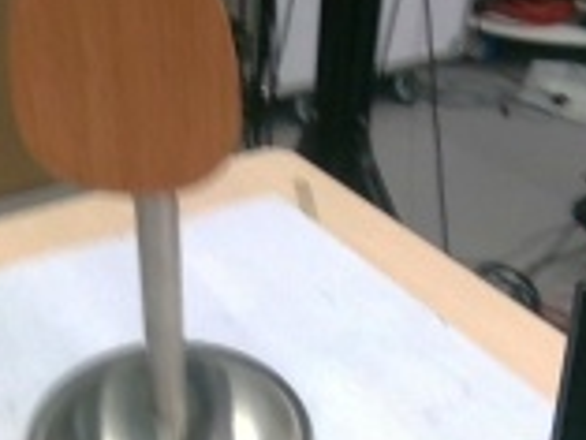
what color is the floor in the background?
grey
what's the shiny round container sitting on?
a white sheet on the table
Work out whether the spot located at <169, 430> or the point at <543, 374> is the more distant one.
point at <543, 374>
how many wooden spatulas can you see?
there's just one wooden spatula.
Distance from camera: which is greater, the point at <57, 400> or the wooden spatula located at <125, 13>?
point at <57, 400>
